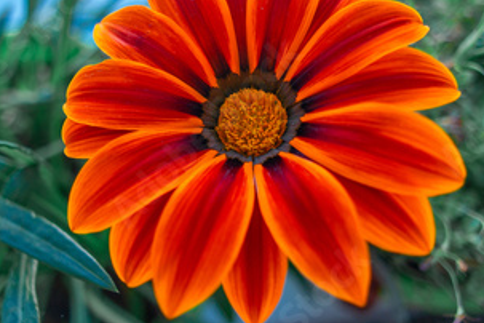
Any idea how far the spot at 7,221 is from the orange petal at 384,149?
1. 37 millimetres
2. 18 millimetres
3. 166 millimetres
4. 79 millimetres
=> 4
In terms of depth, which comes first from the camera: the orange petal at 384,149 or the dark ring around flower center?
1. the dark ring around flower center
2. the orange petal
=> 2
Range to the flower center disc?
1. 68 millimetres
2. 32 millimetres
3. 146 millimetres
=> 3
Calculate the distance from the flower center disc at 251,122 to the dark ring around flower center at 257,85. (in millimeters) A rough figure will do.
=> 10 millimetres
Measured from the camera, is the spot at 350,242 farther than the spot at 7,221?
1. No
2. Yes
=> 1
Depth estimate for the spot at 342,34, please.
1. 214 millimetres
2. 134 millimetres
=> 2
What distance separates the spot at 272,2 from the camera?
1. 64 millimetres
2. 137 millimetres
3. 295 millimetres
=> 2
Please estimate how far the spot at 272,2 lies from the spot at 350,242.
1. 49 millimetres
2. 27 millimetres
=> 1
